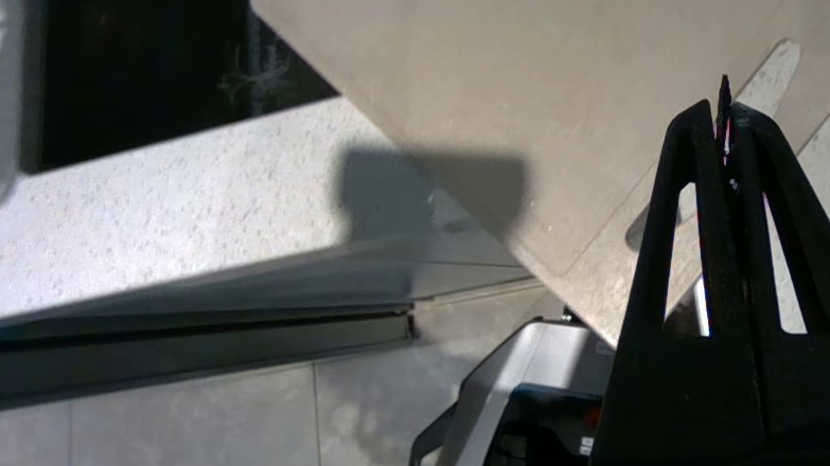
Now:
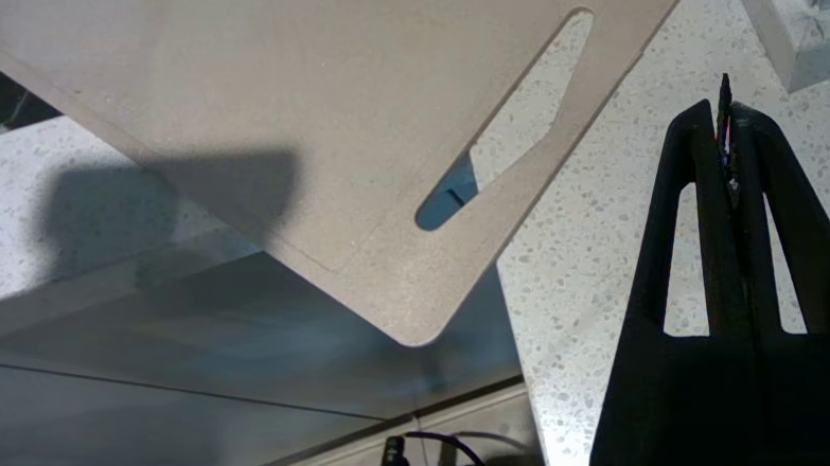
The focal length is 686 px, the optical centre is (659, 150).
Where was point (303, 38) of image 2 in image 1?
[530, 46]
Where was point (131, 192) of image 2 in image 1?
[399, 173]
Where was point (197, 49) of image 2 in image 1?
[442, 47]
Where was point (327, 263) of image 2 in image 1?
[553, 263]
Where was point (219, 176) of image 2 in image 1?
[466, 172]
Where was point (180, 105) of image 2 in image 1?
[432, 101]
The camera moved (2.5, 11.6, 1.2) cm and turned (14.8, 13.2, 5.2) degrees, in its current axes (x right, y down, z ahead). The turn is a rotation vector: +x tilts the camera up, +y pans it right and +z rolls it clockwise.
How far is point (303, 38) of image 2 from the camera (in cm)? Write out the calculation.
In image 1: (530, 46)
Lens distortion: small
With the camera's turn undone = (530, 46) rotated by (-14.8, -13.2, -5.2) degrees = (354, 244)
Parallax in y = 244 - 38 = 206 px
Pixels from centre = 244 - 150 = 94 px
Depth = (focal length * move down - pixels from centre * move ahead) / parallax = (686 * 11.6 - 94 * 1.2) / 206 = (7957.6 - 112.8) / 206 = 7844.8 / 206 = 38.1 cm
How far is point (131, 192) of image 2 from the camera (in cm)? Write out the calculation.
In image 1: (399, 173)
Lens distortion: small
With the camera's turn undone = (399, 173) rotated by (-14.8, -13.2, -5.2) degrees = (189, 409)
Parallax in y = 409 - 192 = 217 px
Pixels from centre = 409 - 150 = 259 px
Depth = (focal length * move down - pixels from centre * move ahead) / parallax = (686 * 11.6 - 259 * 1.2) / 217 = (7957.6 - 310.8) / 217 = 7646.8 / 217 = 35.2 cm
